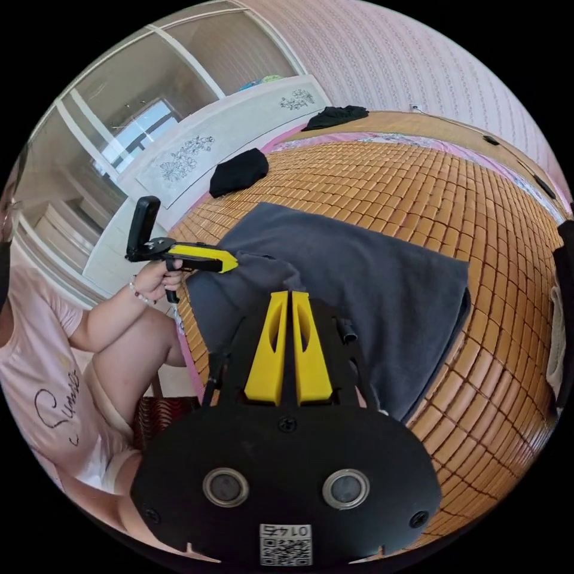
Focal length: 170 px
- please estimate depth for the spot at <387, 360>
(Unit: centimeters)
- 12.9 centimeters
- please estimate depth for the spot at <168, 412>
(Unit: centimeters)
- 24.0 centimeters
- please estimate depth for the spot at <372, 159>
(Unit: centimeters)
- 32.7 centimeters
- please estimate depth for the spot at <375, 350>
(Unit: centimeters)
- 14.0 centimeters
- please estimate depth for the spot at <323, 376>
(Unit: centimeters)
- 6.3 centimeters
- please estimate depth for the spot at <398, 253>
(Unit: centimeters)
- 17.4 centimeters
